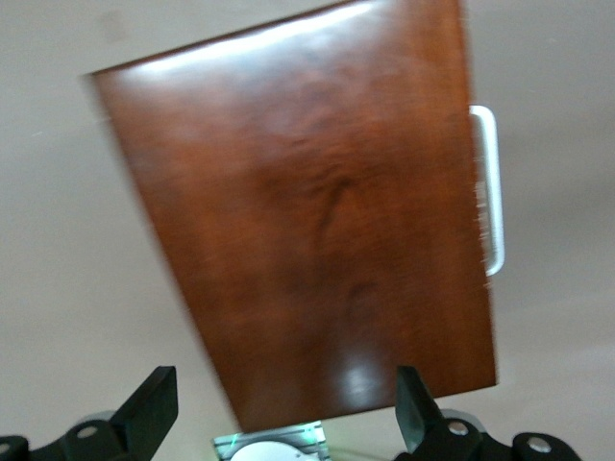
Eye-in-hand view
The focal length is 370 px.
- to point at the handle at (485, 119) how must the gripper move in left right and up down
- Adjust 9.0 inches to the right and 7.0 inches up.
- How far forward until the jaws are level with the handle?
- 12.4 inches along the approach axis.
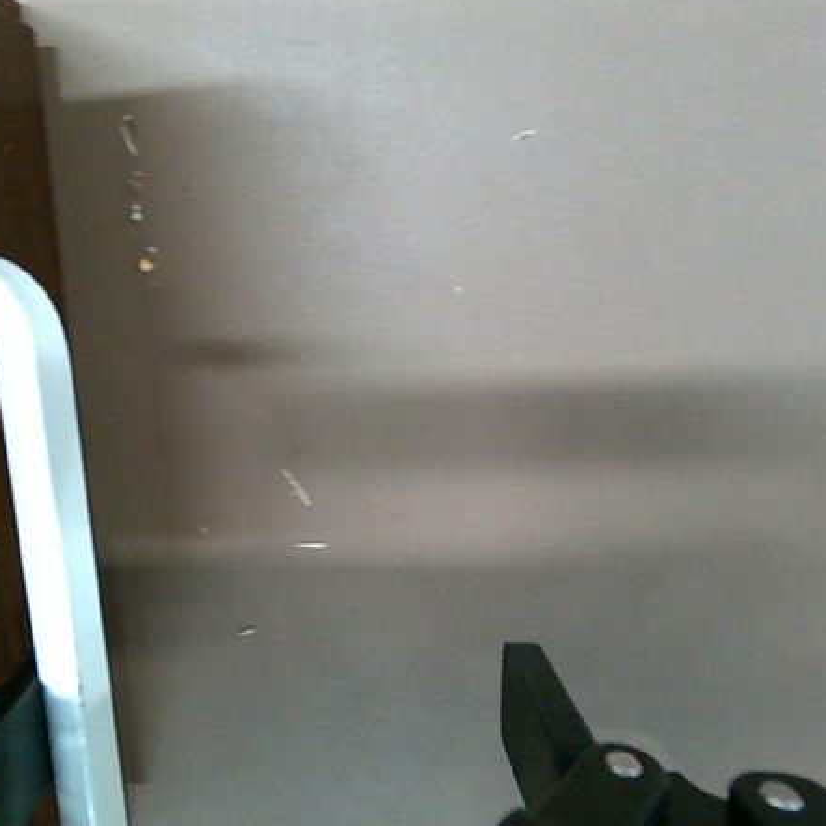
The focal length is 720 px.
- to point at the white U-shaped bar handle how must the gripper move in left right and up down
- Adjust 1.7 inches to the left and 3.1 inches up.
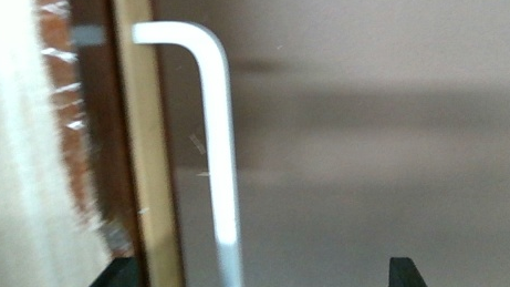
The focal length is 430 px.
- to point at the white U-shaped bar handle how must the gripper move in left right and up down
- Adjust 0.8 inches to the left and 3.4 inches up.
